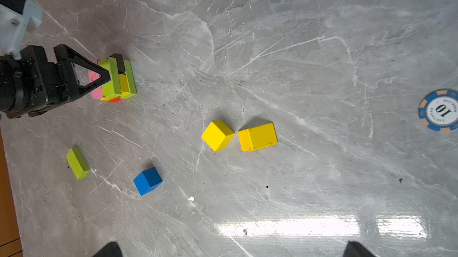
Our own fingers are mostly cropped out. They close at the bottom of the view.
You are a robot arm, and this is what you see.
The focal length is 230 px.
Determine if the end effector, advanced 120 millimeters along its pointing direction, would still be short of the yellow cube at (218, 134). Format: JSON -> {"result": true}
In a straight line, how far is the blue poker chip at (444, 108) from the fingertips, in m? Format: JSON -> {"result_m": 0.267}
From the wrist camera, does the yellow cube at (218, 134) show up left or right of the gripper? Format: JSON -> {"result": "left"}
